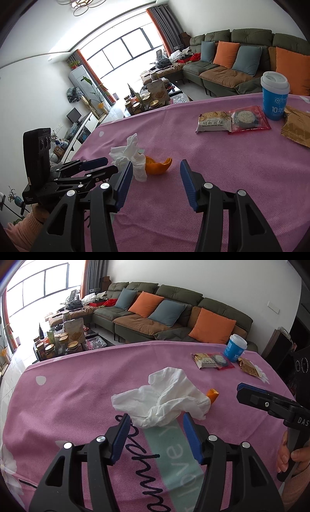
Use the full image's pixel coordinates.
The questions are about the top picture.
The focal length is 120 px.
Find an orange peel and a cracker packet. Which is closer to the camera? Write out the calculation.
Orange peel: pixel (157, 165), depth ≈ 15.9 cm
Cracker packet: pixel (212, 121), depth ≈ 18.2 cm
Compare the depths: 15.9 < 18.2
Closer: orange peel
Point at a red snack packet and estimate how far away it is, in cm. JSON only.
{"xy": [247, 119], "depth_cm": 15.4}
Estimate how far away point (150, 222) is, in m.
0.12
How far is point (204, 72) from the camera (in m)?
1.25
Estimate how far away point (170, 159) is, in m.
0.16
